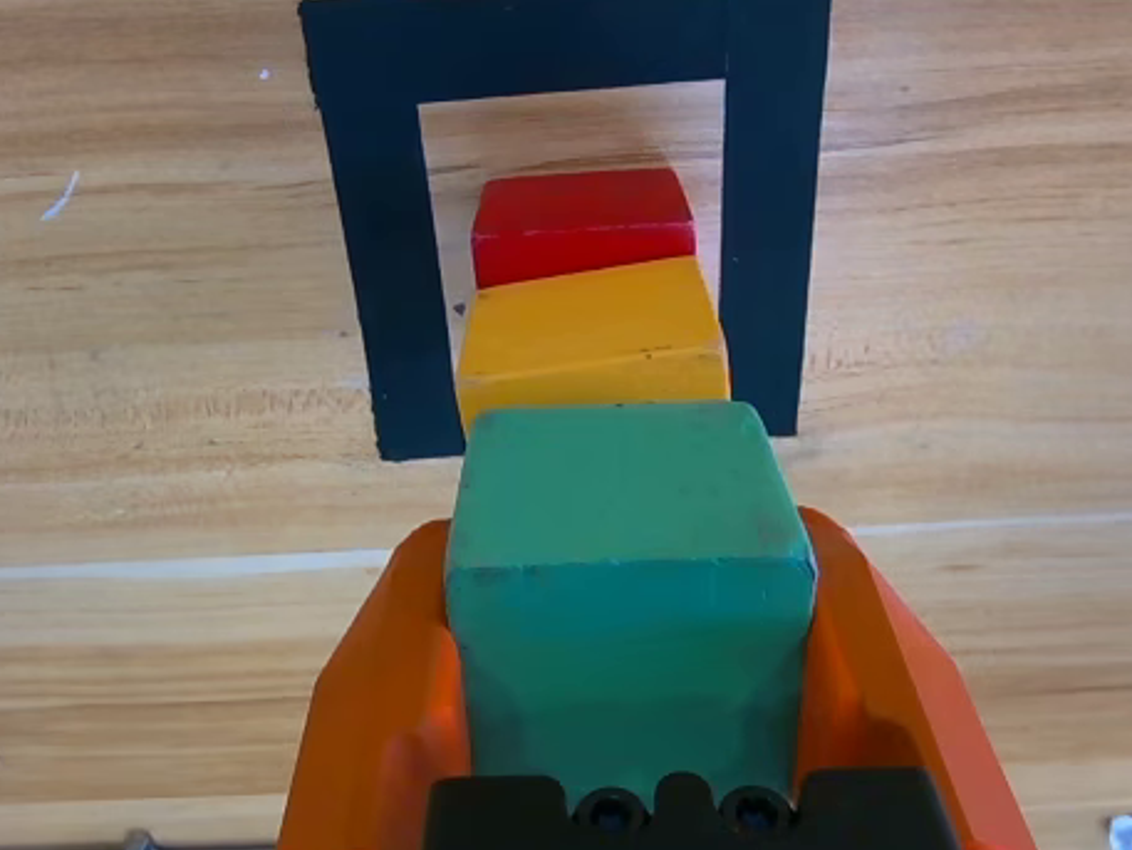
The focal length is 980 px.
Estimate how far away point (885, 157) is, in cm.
20.2
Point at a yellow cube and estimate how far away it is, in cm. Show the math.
Pixel: (593, 338)
Opposite edges: (458, 366), (718, 323)
Size in pixels = sqrt((718 - 458)^2 + (366 - 323)^2) = 264 px
Actual size ≈ 4.0 cm
Depth = focal length * actual size / size in pixels = 980 * 4.0 / 264 = 14.8 cm
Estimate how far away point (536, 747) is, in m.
0.120
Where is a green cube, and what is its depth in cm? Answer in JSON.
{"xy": [622, 556], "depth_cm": 10.9}
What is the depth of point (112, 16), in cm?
18.9
